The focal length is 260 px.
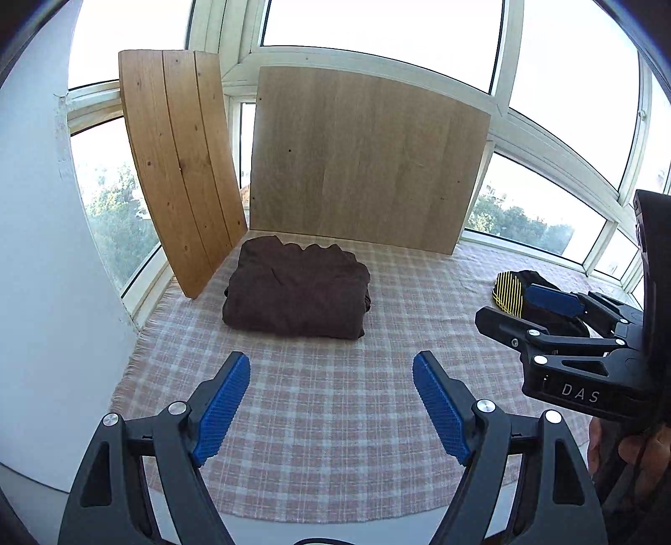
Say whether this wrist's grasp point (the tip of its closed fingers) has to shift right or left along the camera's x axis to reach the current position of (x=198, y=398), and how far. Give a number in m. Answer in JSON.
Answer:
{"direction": "left", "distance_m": 0.046}

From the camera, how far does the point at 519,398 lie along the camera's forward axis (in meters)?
0.340

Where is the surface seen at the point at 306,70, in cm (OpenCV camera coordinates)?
(-5.2, -43.5, 39.2)

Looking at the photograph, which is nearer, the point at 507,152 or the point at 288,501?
the point at 288,501

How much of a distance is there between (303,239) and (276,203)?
108 mm

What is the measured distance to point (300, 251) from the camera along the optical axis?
500 millimetres

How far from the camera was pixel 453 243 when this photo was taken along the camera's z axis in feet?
2.078

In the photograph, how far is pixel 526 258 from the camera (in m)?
0.749

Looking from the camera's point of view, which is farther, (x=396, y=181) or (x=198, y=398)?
(x=396, y=181)

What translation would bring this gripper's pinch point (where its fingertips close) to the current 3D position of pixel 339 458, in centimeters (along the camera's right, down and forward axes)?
(0.8, 18.0, 13.4)

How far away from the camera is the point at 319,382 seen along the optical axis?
0.342m

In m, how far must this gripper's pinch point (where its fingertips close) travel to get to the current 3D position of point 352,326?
0.265

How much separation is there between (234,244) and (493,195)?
78.3 centimetres

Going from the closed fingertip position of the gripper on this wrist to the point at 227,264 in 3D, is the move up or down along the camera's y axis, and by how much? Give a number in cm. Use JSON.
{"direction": "up", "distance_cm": 7.5}

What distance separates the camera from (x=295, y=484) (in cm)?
23.3

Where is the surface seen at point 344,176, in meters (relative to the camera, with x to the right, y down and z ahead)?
(0.027, -0.235, 0.530)

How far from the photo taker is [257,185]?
21.58 inches

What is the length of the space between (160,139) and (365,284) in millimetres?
415

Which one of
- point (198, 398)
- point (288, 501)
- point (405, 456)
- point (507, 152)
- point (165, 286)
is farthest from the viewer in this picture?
point (507, 152)

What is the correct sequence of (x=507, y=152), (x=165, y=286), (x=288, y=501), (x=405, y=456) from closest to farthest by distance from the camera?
(x=288, y=501), (x=405, y=456), (x=165, y=286), (x=507, y=152)

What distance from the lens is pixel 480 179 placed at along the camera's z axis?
0.567 meters

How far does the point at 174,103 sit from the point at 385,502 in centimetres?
62.1

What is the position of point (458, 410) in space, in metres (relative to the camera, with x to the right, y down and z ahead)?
(0.041, 0.041, 0.070)

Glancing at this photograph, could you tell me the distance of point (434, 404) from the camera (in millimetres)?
85

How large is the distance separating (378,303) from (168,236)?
38.4 centimetres

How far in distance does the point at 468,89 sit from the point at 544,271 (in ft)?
2.258

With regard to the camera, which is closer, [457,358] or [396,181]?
[457,358]
